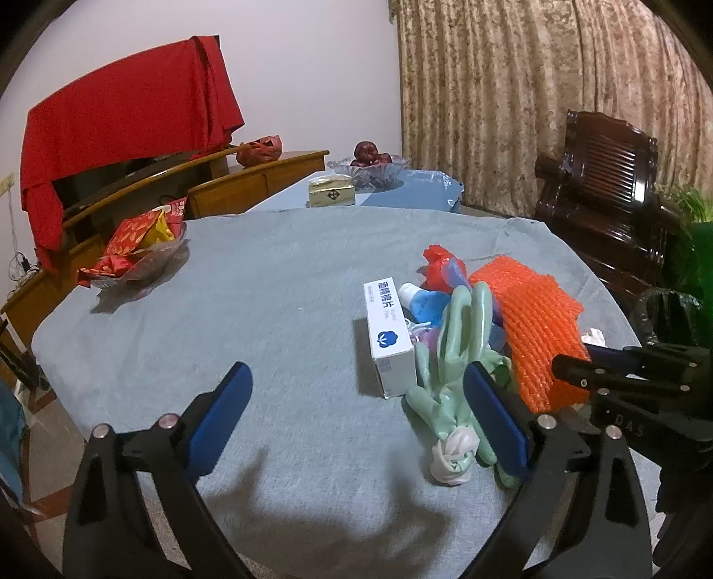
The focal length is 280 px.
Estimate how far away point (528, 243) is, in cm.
43.4
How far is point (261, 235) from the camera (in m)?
0.563
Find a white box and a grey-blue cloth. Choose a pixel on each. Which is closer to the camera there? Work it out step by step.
White box: pixel (392, 348), depth ≈ 20.0 cm
Grey-blue cloth: pixel (320, 485), depth ≈ 16.3 cm
Depths: 16.3 < 20.0
Answer: grey-blue cloth
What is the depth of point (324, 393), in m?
0.235
